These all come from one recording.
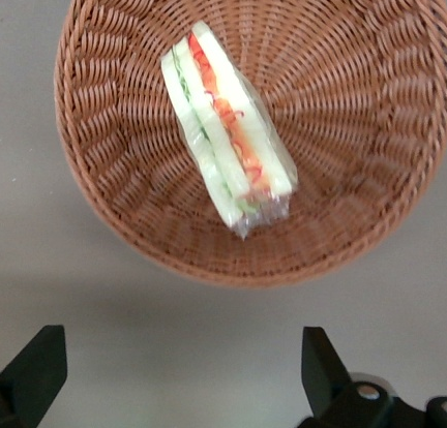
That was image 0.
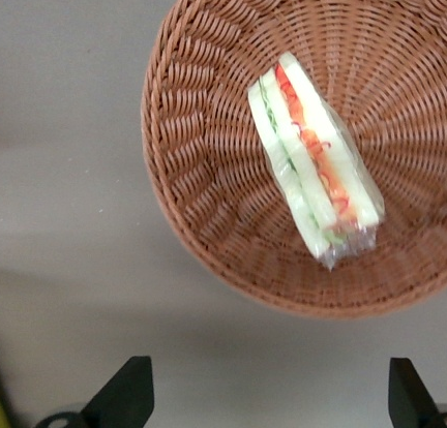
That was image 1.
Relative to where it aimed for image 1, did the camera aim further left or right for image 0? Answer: right
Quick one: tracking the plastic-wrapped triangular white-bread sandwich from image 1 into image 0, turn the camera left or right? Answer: left
